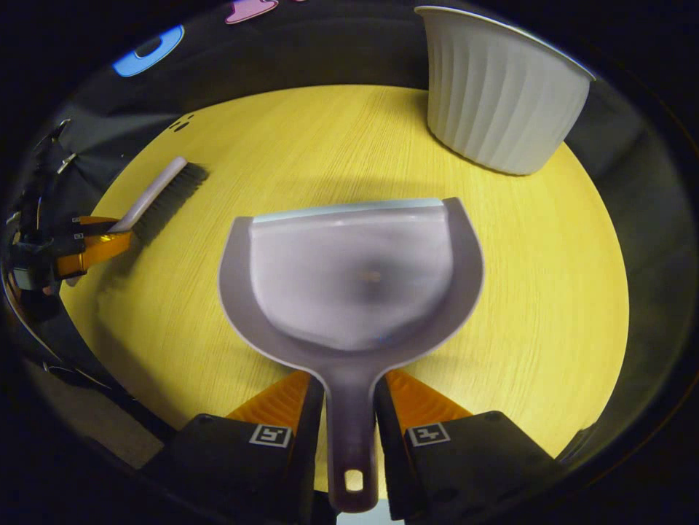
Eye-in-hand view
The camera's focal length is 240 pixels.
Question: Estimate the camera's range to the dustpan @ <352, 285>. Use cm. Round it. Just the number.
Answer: 16

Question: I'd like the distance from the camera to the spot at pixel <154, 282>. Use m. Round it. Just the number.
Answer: 0.20

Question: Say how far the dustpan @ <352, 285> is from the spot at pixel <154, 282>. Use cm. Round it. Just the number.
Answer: 24

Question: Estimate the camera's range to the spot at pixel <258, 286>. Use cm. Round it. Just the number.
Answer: 17

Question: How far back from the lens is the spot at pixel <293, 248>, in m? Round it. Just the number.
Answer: 0.18

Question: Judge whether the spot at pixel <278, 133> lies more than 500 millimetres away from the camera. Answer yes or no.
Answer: No

